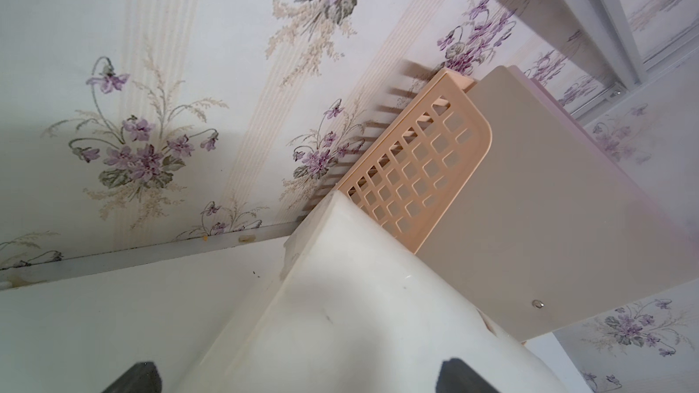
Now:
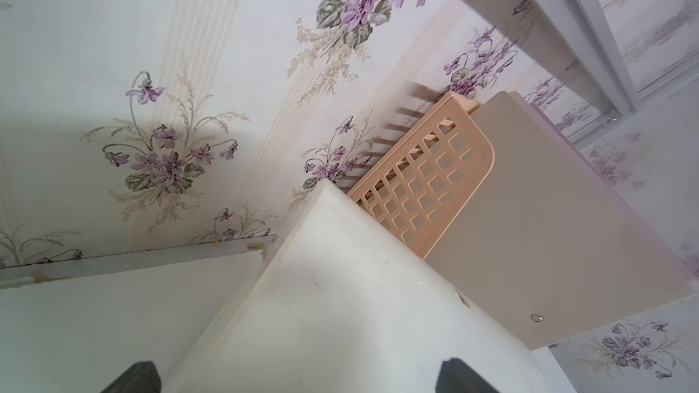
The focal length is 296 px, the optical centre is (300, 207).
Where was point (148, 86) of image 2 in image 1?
[110, 73]
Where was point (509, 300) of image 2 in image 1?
[509, 287]
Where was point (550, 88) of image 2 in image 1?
[552, 61]
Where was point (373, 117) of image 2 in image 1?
[364, 99]
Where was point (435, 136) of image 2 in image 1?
[429, 117]
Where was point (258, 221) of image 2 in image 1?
[248, 214]
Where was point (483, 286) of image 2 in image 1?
[482, 273]
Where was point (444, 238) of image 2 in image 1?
[441, 225]
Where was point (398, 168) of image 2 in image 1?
[391, 152]
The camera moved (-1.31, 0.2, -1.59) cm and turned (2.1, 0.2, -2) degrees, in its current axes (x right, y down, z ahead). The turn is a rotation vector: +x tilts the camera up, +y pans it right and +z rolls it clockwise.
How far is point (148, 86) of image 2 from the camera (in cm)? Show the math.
Match in image 1: (110, 73)
Lens distortion: small, but non-square pixels can throw off triangulation
Estimated depth ~ 21.4 cm
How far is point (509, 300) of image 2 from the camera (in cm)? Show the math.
Match in image 1: (509, 287)
Lens distortion: small
With the camera's turn undone = (509, 287) rotated by (-2.1, -0.2, 2) degrees = (507, 306)
Shift in y = 306 - 300 = 6 px, too small to triangulate
Estimated depth ~ 32.6 cm
